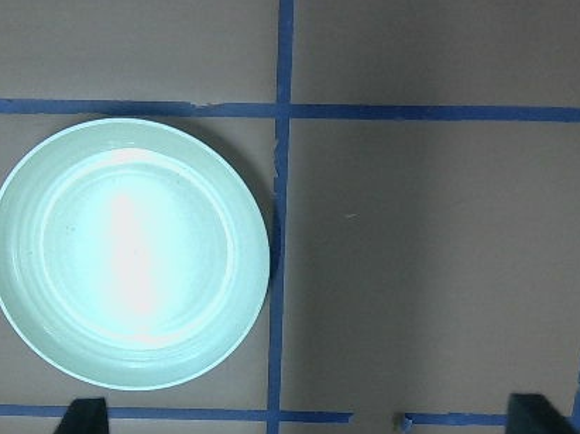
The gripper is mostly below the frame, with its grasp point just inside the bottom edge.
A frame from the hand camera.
The distance between the lens and the plate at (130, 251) is 48 cm.
The lateral move that lines the hand up with the plate is 11 cm to the left.
